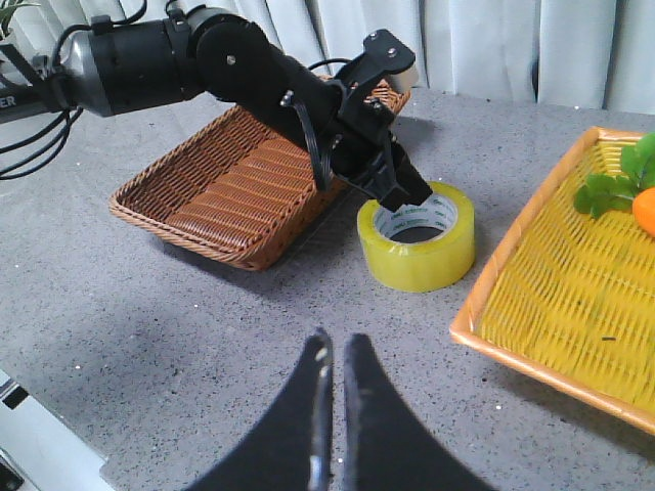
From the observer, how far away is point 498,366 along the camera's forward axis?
0.399 meters

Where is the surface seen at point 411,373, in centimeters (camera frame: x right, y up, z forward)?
(6.6, -11.4, 41.2)

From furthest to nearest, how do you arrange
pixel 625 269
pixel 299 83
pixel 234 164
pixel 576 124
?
1. pixel 234 164
2. pixel 576 124
3. pixel 625 269
4. pixel 299 83

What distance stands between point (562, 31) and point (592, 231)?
27.0 cm

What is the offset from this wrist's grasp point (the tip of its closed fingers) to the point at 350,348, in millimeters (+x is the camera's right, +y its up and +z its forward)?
(3, 9, -14)

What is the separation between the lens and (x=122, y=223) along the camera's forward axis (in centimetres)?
67.8

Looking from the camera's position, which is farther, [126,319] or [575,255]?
[126,319]

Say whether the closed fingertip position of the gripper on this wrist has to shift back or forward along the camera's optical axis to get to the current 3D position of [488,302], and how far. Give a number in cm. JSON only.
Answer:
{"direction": "forward", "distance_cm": 25.9}

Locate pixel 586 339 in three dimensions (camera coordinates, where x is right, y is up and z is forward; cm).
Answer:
(19.7, -8.0, 39.0)

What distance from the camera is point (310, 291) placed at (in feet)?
1.670

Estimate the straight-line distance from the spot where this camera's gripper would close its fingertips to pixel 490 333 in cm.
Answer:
27.8

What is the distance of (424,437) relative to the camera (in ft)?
0.239

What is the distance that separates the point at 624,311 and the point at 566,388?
13.8cm

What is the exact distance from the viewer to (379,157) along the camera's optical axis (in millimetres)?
423

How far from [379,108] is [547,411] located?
264 mm

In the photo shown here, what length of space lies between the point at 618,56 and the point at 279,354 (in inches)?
20.40

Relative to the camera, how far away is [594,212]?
0.467 m

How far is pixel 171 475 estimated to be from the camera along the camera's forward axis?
15.49 inches

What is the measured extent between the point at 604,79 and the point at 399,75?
1.132ft

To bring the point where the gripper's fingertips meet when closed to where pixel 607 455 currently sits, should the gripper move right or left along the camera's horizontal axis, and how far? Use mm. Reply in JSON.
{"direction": "right", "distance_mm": 181}

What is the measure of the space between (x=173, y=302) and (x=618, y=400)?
0.419 m

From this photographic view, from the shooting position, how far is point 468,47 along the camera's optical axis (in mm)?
669

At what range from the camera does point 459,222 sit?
18.07 inches

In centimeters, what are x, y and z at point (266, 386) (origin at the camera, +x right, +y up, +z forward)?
(-5.6, -13.1, 43.5)

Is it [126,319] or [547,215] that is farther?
[126,319]

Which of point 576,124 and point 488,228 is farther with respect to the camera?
point 576,124

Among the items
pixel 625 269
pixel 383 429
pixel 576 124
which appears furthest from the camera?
pixel 576 124
